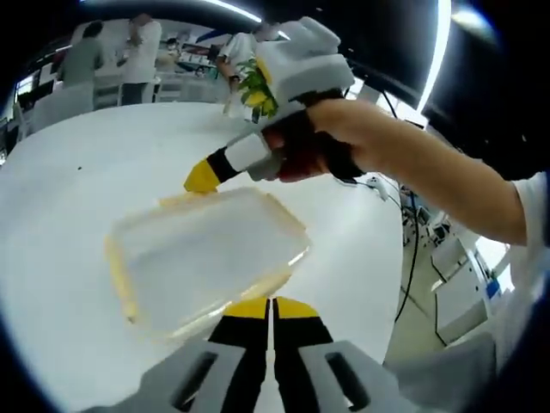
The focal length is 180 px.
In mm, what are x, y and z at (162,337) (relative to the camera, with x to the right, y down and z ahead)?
(-101, 115, 115)

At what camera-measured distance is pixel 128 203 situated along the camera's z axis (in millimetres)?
208

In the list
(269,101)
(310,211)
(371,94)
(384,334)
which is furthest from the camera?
(371,94)

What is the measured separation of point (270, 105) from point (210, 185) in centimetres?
41.1

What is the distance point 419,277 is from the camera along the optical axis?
181.8 centimetres

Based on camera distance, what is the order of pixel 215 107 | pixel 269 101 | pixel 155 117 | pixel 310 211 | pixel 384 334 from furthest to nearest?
pixel 215 107 → pixel 155 117 → pixel 269 101 → pixel 310 211 → pixel 384 334

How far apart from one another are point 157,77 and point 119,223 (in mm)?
2836

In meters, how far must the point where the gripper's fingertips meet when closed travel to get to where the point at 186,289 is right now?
0.101

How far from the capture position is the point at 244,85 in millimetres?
504

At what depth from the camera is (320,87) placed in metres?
0.105

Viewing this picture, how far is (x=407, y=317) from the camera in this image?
127.7cm

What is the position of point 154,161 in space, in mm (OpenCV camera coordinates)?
(-241, -106, 303)

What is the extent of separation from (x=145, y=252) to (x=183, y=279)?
58 mm

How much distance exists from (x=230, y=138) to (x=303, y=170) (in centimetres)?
44.5

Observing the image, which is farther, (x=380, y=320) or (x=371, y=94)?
(x=371, y=94)

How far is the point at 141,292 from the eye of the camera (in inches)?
5.38

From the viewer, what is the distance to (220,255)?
215 mm

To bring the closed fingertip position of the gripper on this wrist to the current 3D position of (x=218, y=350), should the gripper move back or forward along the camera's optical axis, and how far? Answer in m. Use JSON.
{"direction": "back", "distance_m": 0.074}

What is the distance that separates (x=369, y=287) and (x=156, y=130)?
0.648 metres

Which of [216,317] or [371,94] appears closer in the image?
[216,317]

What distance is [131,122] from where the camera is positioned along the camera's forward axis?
1.343 ft

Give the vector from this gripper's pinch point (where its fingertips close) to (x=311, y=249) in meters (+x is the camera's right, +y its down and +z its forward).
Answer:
(0.066, 0.009, 0.159)

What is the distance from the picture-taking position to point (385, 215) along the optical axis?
54.2cm

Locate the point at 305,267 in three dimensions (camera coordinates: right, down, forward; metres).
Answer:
(0.048, 0.078, 0.251)

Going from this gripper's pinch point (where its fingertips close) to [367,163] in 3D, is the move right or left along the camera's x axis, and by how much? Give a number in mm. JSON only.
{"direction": "right", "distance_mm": 82}

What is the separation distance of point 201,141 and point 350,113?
1.431ft
